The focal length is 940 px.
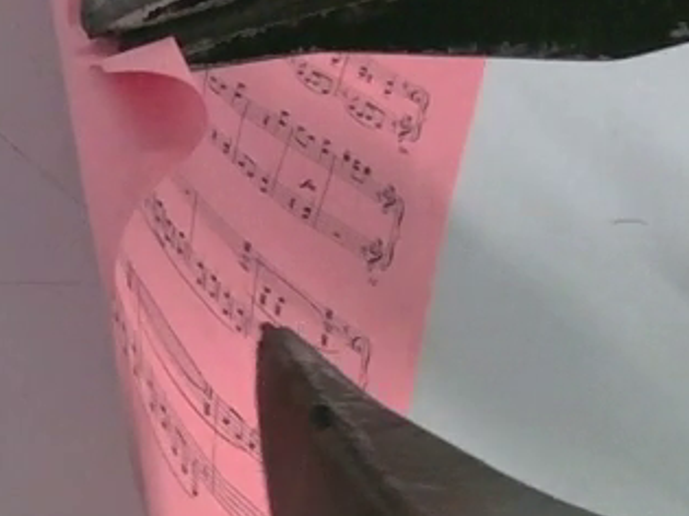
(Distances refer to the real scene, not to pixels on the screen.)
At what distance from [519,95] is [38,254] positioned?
0.196 meters

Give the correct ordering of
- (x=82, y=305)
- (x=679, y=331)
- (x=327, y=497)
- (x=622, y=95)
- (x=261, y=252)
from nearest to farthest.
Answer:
1. (x=327, y=497)
2. (x=82, y=305)
3. (x=261, y=252)
4. (x=679, y=331)
5. (x=622, y=95)

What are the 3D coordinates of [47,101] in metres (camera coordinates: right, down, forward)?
(-0.088, -0.047, 0.269)

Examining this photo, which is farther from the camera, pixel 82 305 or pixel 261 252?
pixel 261 252

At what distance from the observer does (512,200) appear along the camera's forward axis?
1.142 ft

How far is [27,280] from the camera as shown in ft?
0.814

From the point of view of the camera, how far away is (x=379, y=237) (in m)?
0.313

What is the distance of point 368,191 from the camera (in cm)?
31.7

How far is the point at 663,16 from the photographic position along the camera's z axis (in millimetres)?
136

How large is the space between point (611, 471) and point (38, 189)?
20.3cm

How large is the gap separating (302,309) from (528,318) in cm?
8.5

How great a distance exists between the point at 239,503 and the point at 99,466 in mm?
38

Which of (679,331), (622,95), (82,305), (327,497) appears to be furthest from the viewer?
(622,95)

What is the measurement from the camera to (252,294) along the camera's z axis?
279 mm

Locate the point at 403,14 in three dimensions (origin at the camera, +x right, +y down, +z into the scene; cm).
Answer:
(0.7, -3.2, 12.8)

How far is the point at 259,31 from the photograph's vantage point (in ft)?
0.413

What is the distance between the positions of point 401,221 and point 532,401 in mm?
70

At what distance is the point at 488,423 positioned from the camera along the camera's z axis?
310mm

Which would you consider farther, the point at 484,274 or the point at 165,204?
the point at 484,274

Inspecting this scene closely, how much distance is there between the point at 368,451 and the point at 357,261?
0.678 feet

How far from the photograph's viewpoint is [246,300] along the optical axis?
27.7 centimetres

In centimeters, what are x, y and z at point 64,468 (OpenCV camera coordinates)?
(-7.2, 5.5, 23.7)
